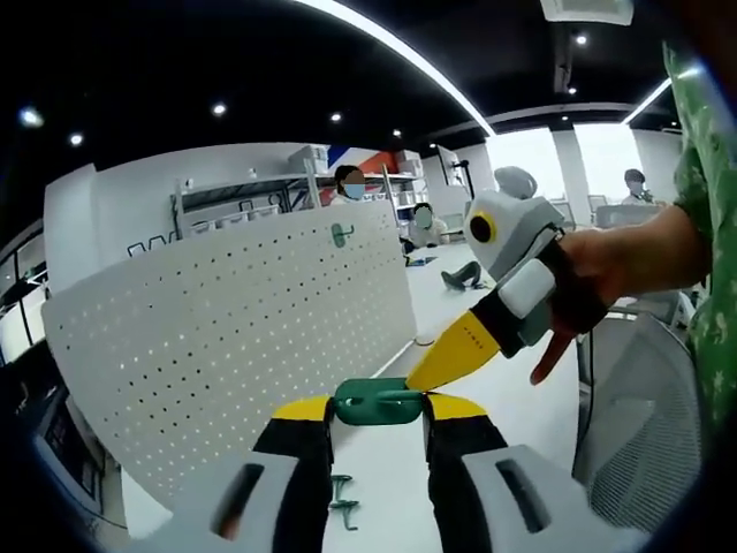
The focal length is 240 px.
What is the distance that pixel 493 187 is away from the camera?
15.741ft

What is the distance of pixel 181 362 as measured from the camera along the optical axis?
0.229 m

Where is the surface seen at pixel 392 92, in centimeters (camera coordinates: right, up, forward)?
(25.6, 271.8, 271.6)

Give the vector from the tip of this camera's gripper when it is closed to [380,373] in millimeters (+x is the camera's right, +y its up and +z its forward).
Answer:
(17, -157, 401)

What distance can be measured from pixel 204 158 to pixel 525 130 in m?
5.897

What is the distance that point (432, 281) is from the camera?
1.124 m

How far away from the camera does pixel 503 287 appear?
11.4cm

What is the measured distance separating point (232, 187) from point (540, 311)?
8.331ft

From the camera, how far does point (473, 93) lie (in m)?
2.810

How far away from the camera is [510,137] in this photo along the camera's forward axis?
4.115m

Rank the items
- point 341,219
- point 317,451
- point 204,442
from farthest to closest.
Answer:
point 341,219 > point 204,442 > point 317,451

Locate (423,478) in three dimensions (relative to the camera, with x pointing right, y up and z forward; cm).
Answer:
(6.6, -26.5, 24.5)

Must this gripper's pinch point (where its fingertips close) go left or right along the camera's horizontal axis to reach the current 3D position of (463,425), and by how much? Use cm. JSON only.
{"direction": "right", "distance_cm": 3.6}

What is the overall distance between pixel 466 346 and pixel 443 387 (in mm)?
373

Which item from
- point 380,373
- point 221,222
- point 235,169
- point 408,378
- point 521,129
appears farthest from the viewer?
point 521,129

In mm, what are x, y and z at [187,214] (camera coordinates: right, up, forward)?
(-1996, 718, 1958)

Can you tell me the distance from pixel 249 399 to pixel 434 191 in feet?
18.658

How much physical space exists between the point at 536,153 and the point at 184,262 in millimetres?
5842

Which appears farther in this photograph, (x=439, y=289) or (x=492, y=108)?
(x=492, y=108)

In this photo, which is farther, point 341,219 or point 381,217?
point 381,217

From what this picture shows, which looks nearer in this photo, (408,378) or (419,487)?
(408,378)

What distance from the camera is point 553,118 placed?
3084mm

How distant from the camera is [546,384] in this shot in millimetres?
332

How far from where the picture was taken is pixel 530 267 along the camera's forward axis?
0.365ft

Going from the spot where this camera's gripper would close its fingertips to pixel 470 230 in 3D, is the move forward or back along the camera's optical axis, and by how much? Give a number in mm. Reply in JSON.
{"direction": "forward", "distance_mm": 67}

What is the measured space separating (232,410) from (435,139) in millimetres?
5948

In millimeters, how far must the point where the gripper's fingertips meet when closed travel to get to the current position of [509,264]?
136
